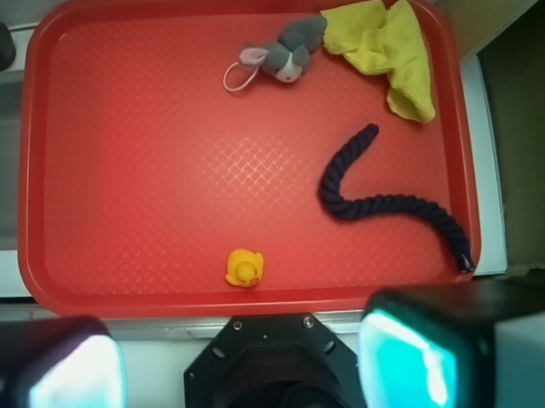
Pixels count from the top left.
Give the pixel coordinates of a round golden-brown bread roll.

Not found

